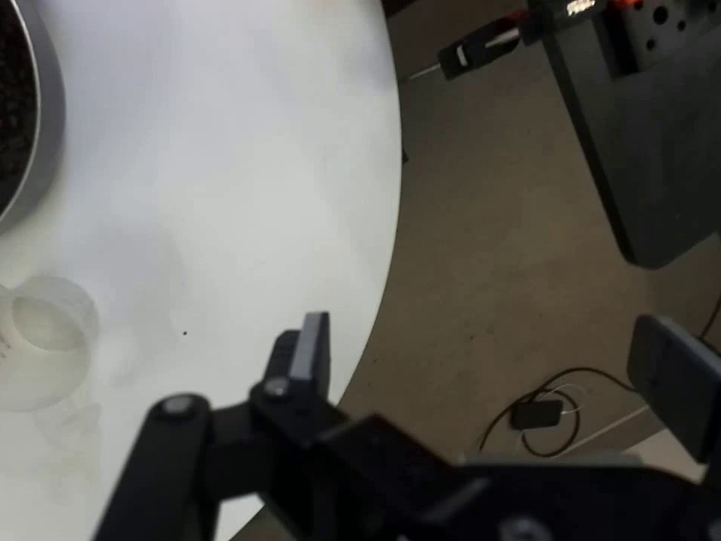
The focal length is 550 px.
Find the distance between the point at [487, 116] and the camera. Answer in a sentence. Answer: Relative to the camera, the point at [487, 116] sits at a depth of 141.6 centimeters.
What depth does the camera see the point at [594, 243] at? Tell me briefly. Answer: The point at [594, 243] sits 157.0 centimeters from the camera.
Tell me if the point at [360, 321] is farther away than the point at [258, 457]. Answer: yep
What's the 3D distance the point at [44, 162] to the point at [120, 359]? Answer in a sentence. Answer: The actual distance between the point at [44, 162] and the point at [120, 359] is close to 17.3 centimeters.
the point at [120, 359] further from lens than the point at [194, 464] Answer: yep
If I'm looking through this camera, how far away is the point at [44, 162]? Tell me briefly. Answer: The camera depth at the point at [44, 162] is 38.3 centimeters.
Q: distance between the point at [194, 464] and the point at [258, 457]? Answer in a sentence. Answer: The direct distance between the point at [194, 464] and the point at [258, 457] works out to 2.2 centimeters.
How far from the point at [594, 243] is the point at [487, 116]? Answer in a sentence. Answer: A straight line from the point at [487, 116] to the point at [594, 243] would be 49.5 centimeters long.
